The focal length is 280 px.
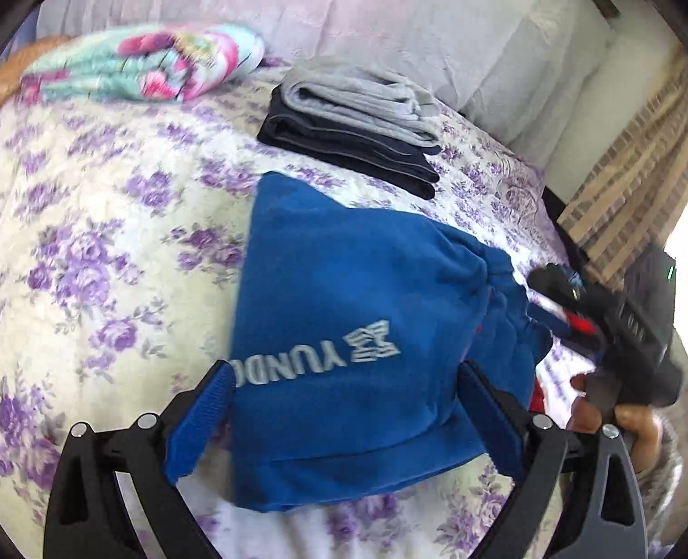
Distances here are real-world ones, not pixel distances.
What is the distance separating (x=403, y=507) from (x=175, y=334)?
139mm

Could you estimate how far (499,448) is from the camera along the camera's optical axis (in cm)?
6.7

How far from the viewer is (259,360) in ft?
0.34

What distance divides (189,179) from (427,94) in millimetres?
371

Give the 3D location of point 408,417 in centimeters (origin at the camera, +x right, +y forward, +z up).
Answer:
(2.4, 9.3, -5.1)

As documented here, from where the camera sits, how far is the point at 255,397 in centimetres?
9.5

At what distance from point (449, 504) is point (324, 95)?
0.42 metres

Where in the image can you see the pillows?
[394, 30]

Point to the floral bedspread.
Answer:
(99,242)

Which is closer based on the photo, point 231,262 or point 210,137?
point 231,262

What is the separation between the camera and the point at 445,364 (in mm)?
109

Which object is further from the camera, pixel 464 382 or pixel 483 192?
pixel 483 192

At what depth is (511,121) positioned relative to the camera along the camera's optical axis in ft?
2.31

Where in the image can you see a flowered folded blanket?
(145, 65)

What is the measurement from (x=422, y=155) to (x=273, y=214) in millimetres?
330

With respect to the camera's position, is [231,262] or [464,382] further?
[231,262]

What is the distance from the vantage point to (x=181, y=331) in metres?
0.12

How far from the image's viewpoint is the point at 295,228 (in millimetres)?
142

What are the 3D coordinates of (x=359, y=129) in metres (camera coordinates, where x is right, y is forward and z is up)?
(0.021, 0.340, 0.205)

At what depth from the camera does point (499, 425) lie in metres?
0.07
